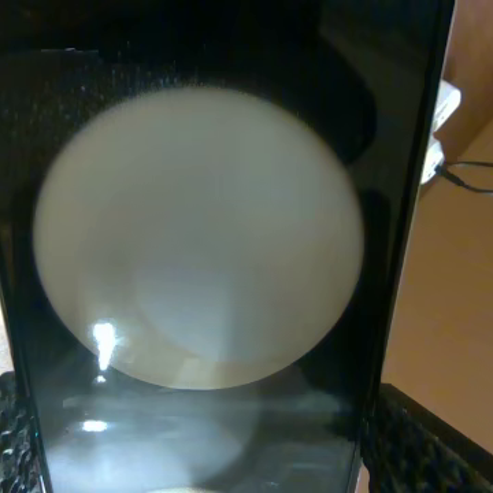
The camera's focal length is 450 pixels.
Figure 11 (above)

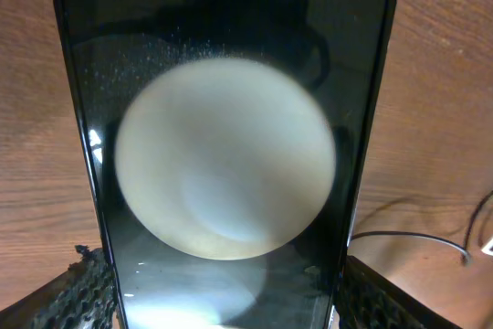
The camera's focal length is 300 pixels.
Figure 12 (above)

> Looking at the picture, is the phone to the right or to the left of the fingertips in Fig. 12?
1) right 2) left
2
